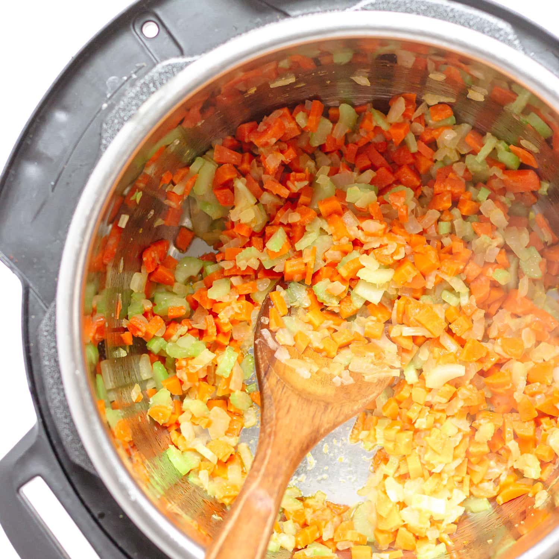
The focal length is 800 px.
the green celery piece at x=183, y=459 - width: 0.009 m
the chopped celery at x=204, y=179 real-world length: 0.021 m
